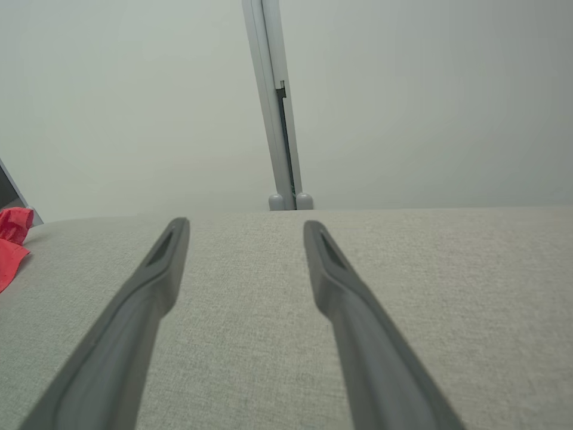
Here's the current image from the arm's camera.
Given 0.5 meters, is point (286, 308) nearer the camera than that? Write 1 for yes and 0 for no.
1
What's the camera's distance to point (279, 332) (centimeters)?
23.3 centimeters
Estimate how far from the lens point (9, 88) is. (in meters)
0.743 meters
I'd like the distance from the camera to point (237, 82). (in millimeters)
624 millimeters
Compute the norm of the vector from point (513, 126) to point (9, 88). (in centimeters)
124.7 centimeters
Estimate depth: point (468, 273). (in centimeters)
27.1 centimeters
